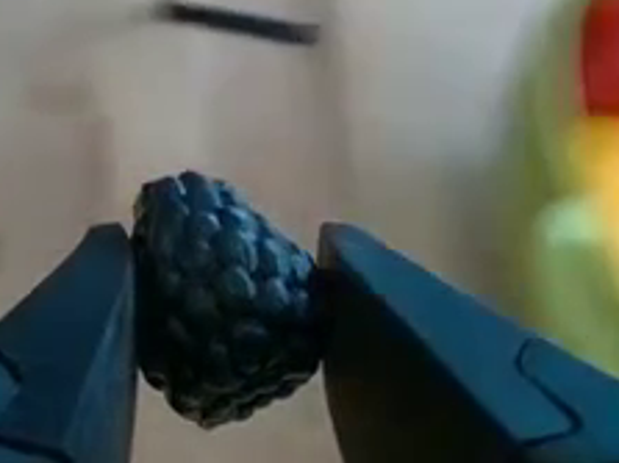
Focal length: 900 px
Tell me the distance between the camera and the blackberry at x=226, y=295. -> It's 3.9 inches away.
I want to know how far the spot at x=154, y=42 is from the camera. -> 16.2 inches or so.
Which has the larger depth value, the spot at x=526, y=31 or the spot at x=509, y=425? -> I think the spot at x=526, y=31.
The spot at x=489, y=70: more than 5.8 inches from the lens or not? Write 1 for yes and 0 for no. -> 1
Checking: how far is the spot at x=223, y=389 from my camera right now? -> Estimated at 4.0 inches.
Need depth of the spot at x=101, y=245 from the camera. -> Looks like 3.9 inches.
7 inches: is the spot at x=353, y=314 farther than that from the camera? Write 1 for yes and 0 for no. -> 0
